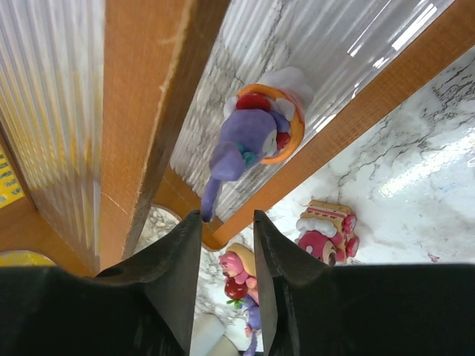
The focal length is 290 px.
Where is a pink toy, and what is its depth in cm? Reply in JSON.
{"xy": [325, 225], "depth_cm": 23.3}
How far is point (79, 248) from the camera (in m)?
0.270
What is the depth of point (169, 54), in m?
0.048
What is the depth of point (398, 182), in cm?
20.7
